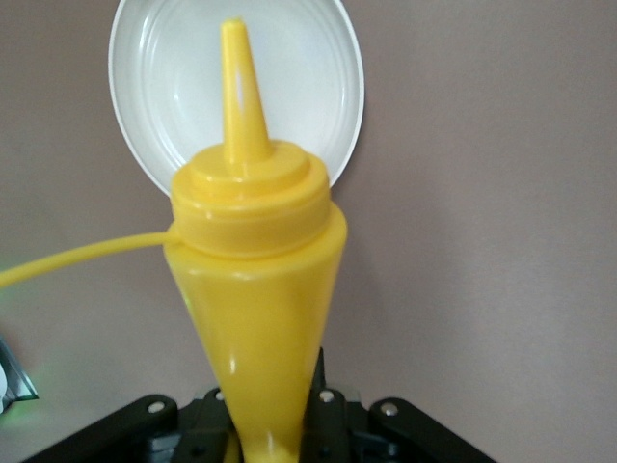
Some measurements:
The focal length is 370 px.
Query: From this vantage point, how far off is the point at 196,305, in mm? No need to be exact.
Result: 86
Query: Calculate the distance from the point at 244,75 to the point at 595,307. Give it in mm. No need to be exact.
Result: 303
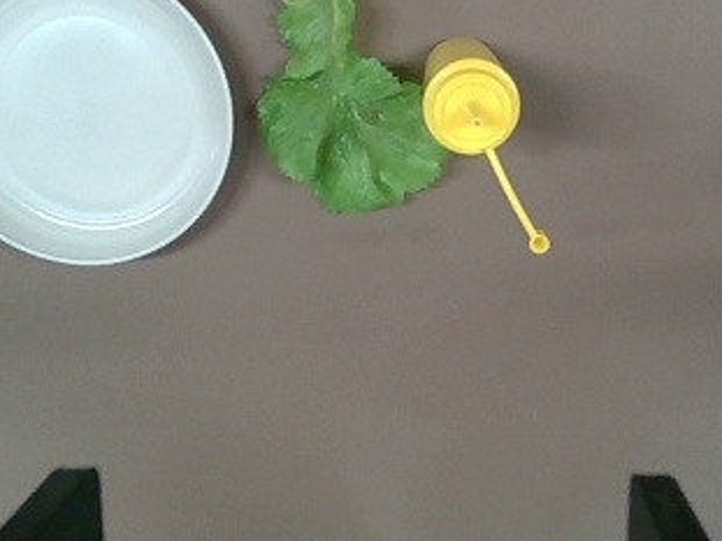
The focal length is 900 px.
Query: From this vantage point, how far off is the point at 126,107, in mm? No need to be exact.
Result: 584
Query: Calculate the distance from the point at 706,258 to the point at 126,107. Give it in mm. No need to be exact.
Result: 396
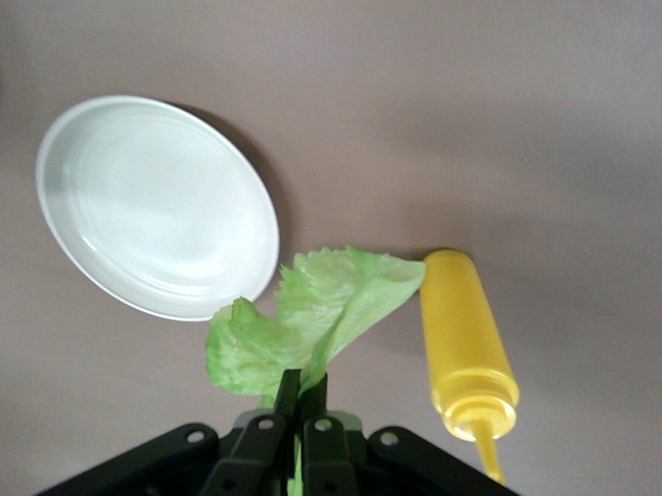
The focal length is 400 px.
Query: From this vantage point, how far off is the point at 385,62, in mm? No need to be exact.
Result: 259
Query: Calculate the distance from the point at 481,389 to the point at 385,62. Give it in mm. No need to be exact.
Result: 206
